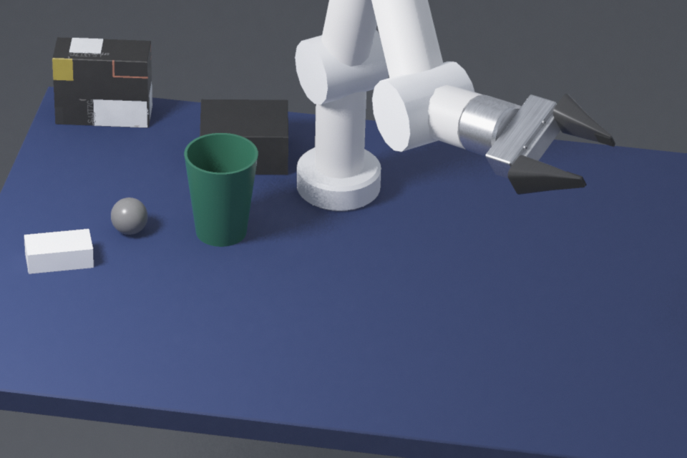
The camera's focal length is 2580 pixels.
Measured from the camera, the cup at pixel column 221, row 186 is 10 feet away.
The camera sees the block at pixel column 59, row 251 at a depth of 10 feet.
Between the box at pixel column 252, row 127 and point column 582, row 89, the more distant from the lens is point column 582, row 89.
